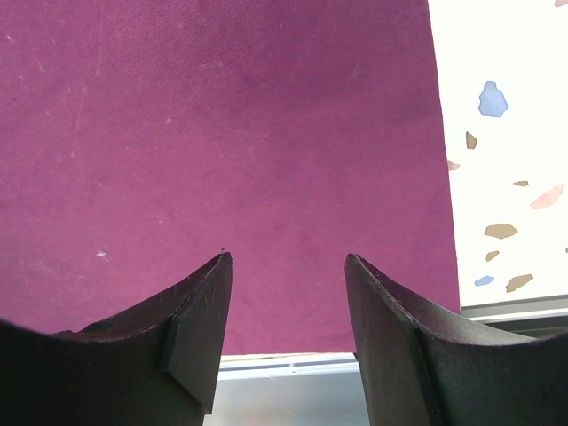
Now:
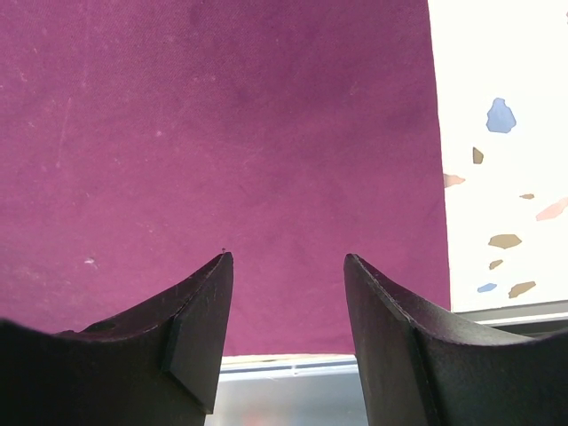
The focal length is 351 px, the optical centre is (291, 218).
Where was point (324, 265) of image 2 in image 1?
[331, 256]
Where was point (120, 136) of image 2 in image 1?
[131, 124]
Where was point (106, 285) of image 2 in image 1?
[117, 279]
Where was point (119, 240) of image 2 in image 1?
[130, 231]
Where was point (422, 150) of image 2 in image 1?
[425, 133]
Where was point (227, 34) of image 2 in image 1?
[233, 19]
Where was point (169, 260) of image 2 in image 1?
[178, 252]
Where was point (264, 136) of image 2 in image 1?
[270, 121]
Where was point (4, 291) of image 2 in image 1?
[20, 286]
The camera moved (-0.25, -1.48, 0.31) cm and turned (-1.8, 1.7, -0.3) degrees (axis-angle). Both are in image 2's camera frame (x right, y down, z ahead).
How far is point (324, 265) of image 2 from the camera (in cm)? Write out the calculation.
Same point in image 1: (331, 256)
Lens distortion: small
With the camera's turn undone = (331, 256) rotated by (1.8, -1.7, 0.3) degrees = (320, 245)
Disparity in y = 245 - 265 = -20 px
Pixels from centre = 245 - 218 = 27 px
Depth = (focal length * move down - pixels from centre * move ahead) / disparity = (351 * (-1.48) - 27 * 0.31) / (-20) = (-519.48 - 8.37) / (-20) = -527.85 / (-20) = 26.4 cm
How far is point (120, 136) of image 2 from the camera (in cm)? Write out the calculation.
Same point in image 1: (131, 124)
Lens distortion: small
With the camera's turn undone = (131, 124) rotated by (1.8, -1.7, 0.3) degrees = (117, 110)
Disparity in y = 110 - 136 = -26 px
Pixels from centre = 110 - 218 = -108 px
Depth = (focal length * move down - pixels from centre * move ahead) / disparity = (351 * (-1.48) - (-108) * 0.31) / (-26) = (-519.48 - (-33.48)) / (-26) = -486 / (-26) = 18.7 cm
